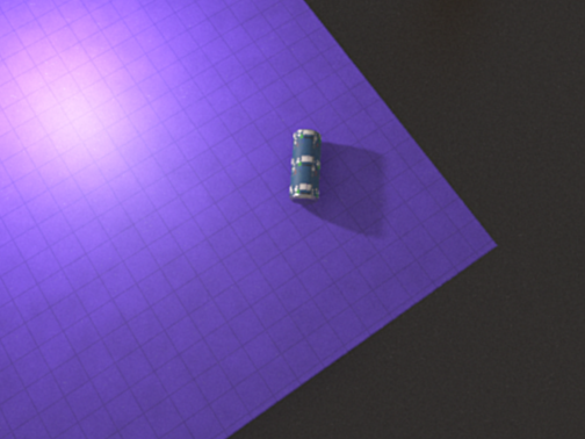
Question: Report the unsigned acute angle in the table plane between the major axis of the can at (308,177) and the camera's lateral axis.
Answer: 86°

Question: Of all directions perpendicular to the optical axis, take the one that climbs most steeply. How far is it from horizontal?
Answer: 14°

